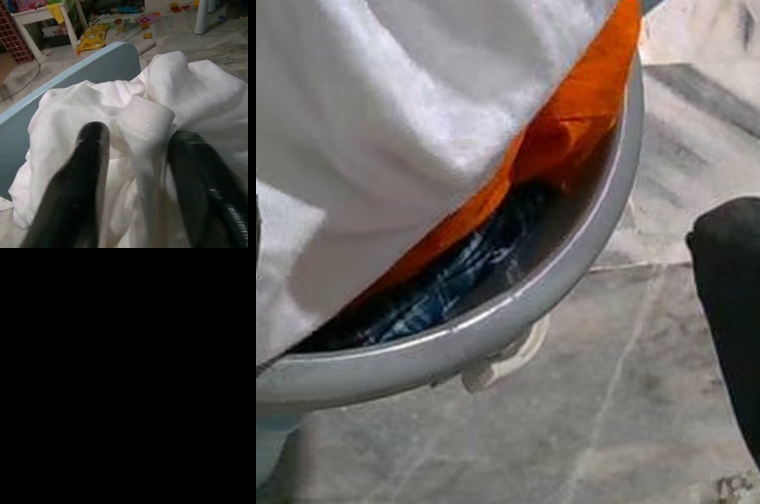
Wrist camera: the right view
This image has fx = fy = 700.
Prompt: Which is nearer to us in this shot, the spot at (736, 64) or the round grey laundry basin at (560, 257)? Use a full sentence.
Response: Comparing the spot at (736, 64) and the round grey laundry basin at (560, 257), the smaller distance from the camera belongs to the round grey laundry basin at (560, 257).

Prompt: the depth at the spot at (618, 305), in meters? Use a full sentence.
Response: From the viewpoint of this photo, the spot at (618, 305) is 1.016 m away.

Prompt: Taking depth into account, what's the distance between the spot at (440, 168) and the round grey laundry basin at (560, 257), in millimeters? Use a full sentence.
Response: The distance from the spot at (440, 168) to the round grey laundry basin at (560, 257) is 105 mm.

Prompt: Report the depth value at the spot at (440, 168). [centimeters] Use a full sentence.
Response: Relative to the camera, the spot at (440, 168) sits at a depth of 16.6 cm.

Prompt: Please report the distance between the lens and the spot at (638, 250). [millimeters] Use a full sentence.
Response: The spot at (638, 250) has a depth from the camera of 1068 mm.

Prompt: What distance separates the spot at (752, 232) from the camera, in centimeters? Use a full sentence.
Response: The camera sees the spot at (752, 232) at a depth of 9.4 cm.

